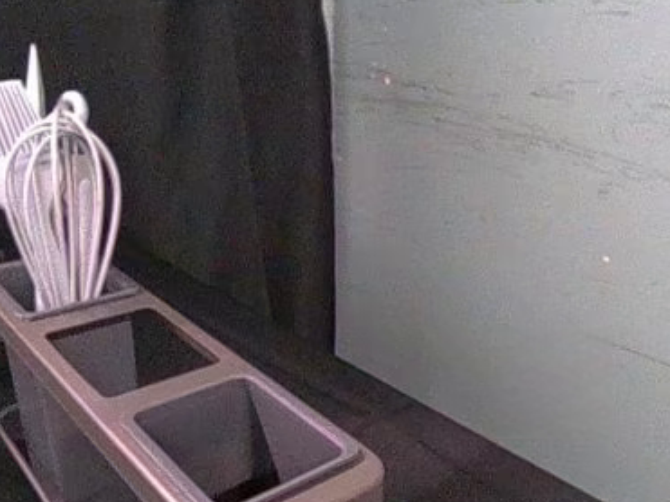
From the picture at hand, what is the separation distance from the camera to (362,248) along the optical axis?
0.997m

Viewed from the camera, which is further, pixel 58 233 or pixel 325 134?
pixel 325 134

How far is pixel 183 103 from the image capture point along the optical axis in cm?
93.0

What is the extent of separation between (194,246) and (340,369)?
464 millimetres

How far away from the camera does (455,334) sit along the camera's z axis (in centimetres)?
90.5

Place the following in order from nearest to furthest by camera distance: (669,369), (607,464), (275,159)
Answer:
(669,369), (607,464), (275,159)

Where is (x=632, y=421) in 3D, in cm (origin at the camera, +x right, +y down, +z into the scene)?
(32.4, 18.5, 74.2)

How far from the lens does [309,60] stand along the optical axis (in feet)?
3.019

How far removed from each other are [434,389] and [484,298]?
0.577ft

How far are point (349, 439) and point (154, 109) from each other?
30.17 inches

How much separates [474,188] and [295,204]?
0.263 meters

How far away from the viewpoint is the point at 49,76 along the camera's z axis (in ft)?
2.747

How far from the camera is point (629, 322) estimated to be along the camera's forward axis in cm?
71.8

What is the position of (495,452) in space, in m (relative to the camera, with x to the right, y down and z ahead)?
(0.113, 0.142, 0.487)

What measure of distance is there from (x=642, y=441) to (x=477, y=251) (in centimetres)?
28.3

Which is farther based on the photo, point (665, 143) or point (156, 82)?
point (156, 82)

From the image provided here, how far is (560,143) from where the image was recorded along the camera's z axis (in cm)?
73.1

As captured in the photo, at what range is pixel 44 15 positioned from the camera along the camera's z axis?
811 mm

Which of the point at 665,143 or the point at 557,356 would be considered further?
the point at 557,356

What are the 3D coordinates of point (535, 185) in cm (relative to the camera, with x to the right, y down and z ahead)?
(21.8, -7.1, 76.5)

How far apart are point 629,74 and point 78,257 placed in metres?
0.545

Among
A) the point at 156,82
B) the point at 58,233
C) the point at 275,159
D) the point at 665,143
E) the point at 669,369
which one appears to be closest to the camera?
the point at 58,233

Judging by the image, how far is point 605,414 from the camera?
0.765 metres
